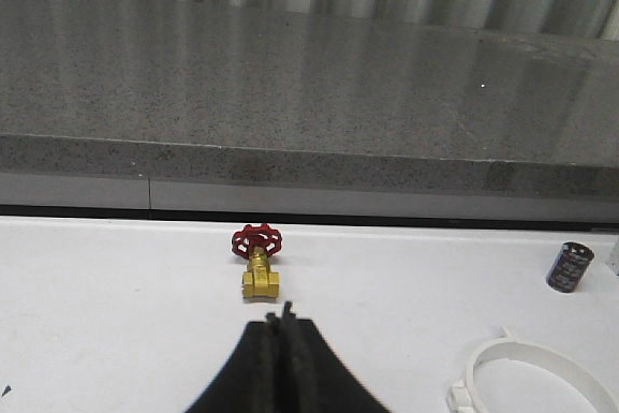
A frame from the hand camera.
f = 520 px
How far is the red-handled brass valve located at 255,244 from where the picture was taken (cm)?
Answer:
Approx. 53.1 centimetres.
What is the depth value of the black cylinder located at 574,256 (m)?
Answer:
Approx. 0.529 metres.
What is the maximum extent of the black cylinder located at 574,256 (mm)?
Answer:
Approx. 52 millimetres.
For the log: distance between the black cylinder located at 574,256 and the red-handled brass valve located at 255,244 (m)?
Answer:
Approx. 0.319 metres.
